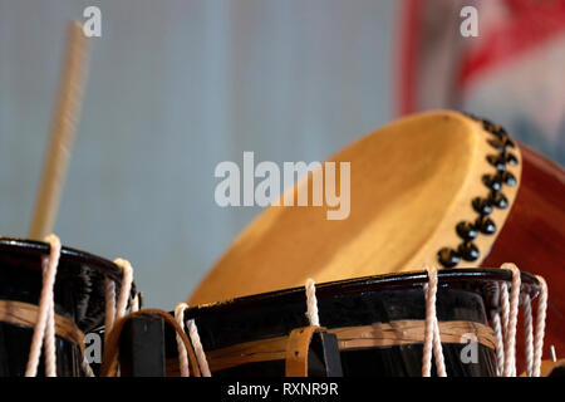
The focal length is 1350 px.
longest dimension the drum head
42 cm.
Tell me how far it is between the wooden drumstick at (62, 130) and the drum head at (381, 215).
47 cm.
